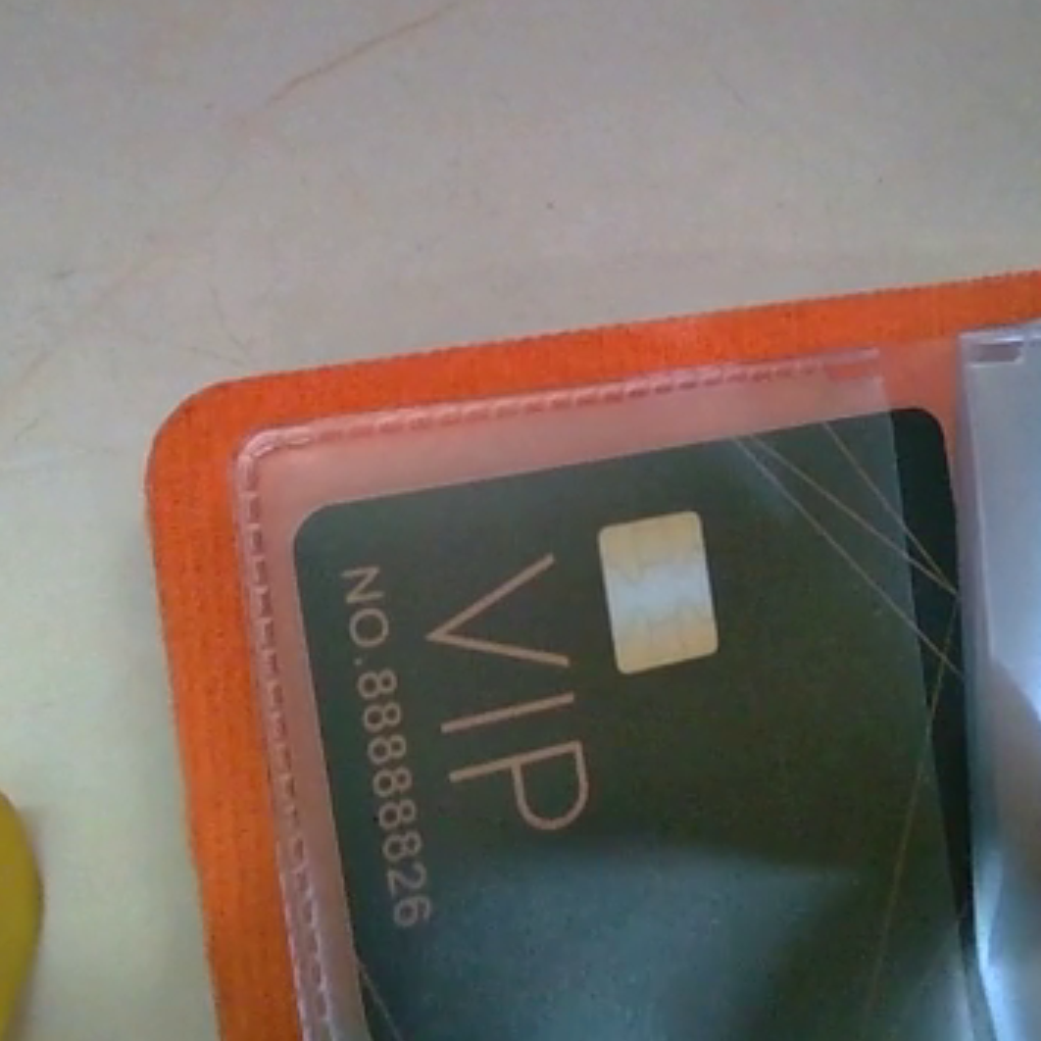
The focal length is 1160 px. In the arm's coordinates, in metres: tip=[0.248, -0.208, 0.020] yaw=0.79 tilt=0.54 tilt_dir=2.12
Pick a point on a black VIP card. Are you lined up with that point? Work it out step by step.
Black VIP card: at (621, 710)
Going straight down, the gripper lands at: (553, 846)
Offset right in the image ≈ 0.004 m
Offset up in the image ≈ 0.013 m
Image right, in the arm's axes = (cos(yaw), sin(yaw)) = (cos(0.79), sin(0.79)) = (0.704, 0.710)
Image up, in the arm's axes = (-sin(yaw), cos(yaw)) = (-0.710, 0.704)
Move = offset right · image right + offset up · image up = 0.004 · (0.704, 0.710) + 0.013 · (-0.710, 0.704) = (-0.006, 0.012) m
Target = tip + move = (0.248, -0.208) + (-0.006, 0.012) = (0.242, -0.196) m
Distance to move = √((-0.006)² + 0.012²) = 0.013 m
Lined up (within 0.02 m)? 0.013 < 0.02, so yes
